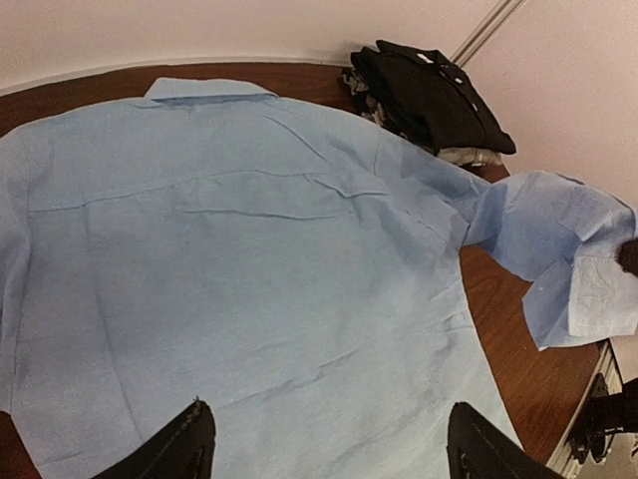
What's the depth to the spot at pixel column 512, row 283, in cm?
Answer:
About 45 cm.
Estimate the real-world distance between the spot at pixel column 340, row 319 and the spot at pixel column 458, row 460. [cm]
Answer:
Looks like 22 cm.
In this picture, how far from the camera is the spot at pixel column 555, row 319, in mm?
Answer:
It's roughly 194 mm from the lens.
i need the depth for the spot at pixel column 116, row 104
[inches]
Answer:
Looks like 10 in.
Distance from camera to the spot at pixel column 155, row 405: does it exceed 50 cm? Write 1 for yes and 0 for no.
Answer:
0
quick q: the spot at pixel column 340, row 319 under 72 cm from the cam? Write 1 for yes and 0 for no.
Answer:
1
